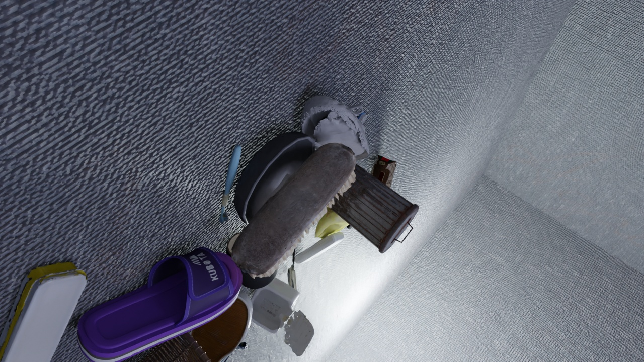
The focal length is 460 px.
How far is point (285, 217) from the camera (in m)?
0.733
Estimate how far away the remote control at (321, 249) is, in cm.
116.9
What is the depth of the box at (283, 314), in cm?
106.4
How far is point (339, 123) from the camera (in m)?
0.805
